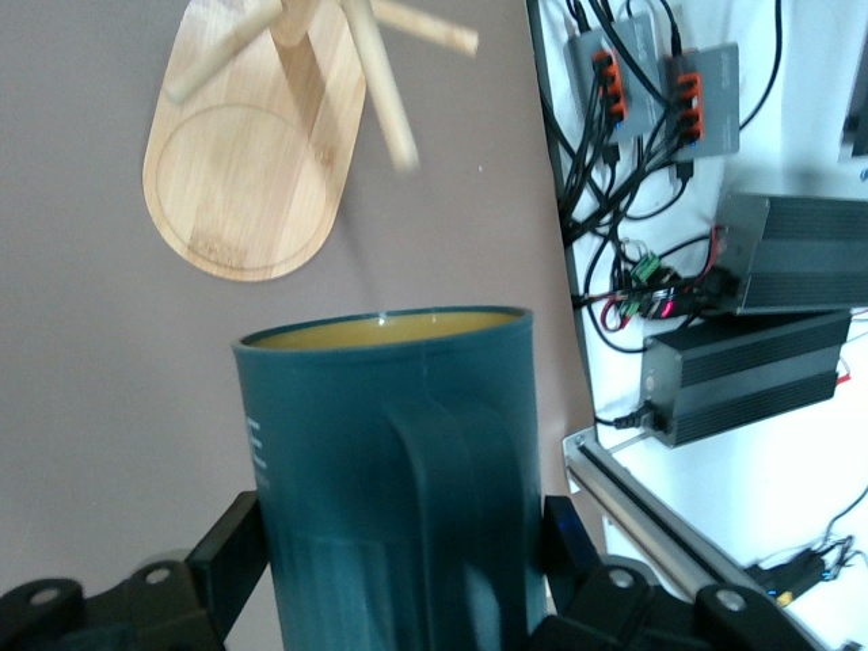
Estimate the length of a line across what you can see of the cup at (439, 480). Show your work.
Physical span ≈ 6.2 cm
Edge pixels: (258, 490), (539, 475)
Span in the image = √((539 − 258)² + (490 − 475)²) = 281 px
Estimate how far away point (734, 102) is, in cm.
45.2
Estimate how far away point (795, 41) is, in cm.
52.4
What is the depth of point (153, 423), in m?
0.433
